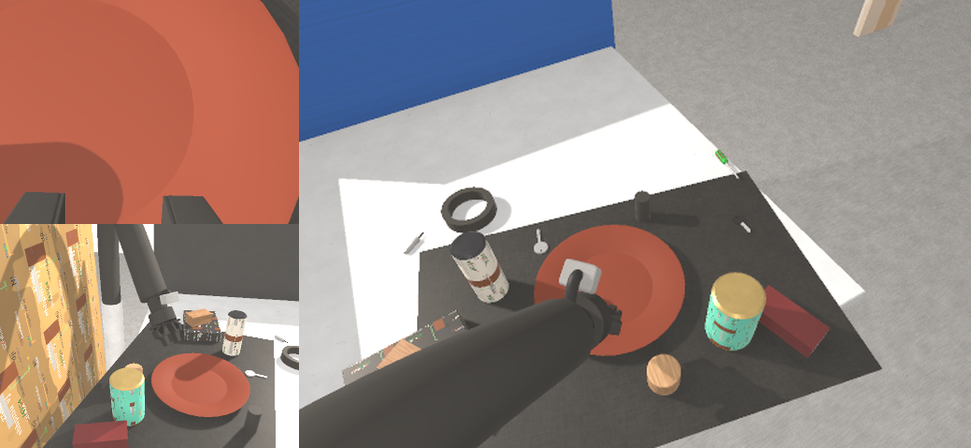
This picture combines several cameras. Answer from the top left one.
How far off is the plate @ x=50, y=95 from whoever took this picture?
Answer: about 22.0 cm
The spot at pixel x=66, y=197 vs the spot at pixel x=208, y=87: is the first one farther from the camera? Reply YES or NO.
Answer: NO
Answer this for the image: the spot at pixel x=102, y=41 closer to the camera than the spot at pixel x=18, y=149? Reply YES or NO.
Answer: NO
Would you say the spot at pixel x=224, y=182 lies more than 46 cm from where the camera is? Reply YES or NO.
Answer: NO
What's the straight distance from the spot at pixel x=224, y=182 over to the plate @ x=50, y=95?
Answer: about 10.1 cm
